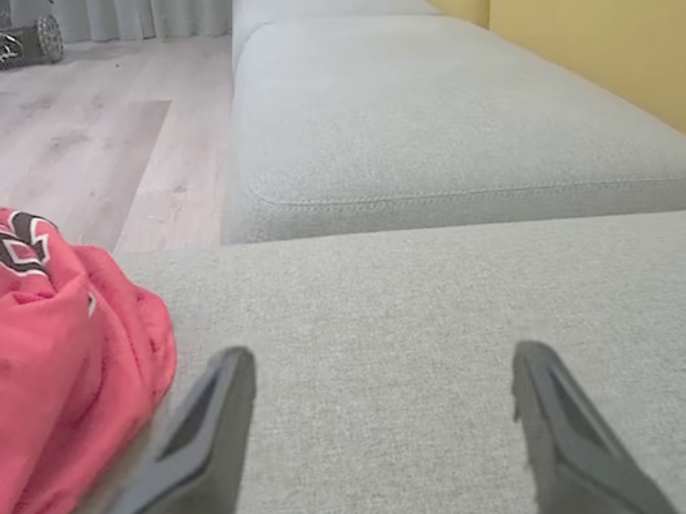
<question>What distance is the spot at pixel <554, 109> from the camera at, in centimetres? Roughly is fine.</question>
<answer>81 cm</answer>
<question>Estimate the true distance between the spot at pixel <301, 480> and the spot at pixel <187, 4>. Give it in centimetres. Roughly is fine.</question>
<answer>372 cm</answer>
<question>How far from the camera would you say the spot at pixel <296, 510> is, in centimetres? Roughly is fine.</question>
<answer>25 cm</answer>
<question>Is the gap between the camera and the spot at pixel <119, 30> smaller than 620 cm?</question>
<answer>yes</answer>
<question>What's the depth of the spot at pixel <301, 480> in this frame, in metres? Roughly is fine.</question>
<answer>0.27 m</answer>
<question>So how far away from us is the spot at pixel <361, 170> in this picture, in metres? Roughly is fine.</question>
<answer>0.69 m</answer>
